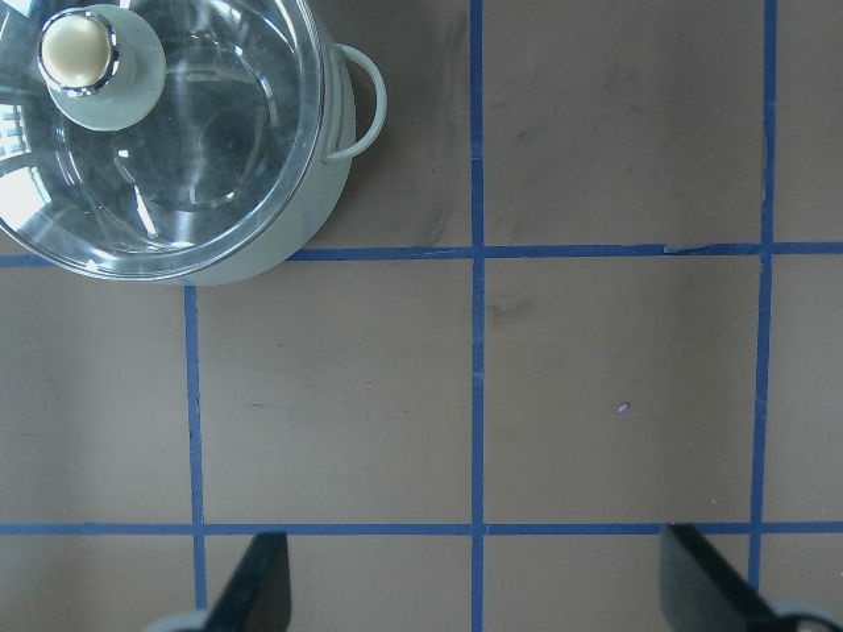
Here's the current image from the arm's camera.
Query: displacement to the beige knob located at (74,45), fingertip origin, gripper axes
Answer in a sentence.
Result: The fingertips need to go 19.2 cm to the left, 18.2 cm up and 16.7 cm forward.
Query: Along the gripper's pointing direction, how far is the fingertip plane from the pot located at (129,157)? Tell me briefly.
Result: About 28.0 cm along the axis.
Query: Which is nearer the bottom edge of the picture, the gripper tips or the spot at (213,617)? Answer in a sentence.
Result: The spot at (213,617) is nearer the bottom of the picture than the gripper tips.
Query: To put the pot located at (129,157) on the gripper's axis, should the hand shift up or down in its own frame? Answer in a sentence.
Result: To aim directly at the pot located at (129,157), the end effector must shift, in its own frame, up.
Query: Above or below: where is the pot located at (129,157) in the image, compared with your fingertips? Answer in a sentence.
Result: In the image, the pot located at (129,157) is above the fingertips.
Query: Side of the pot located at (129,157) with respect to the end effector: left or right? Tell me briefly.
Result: Left, that's it.
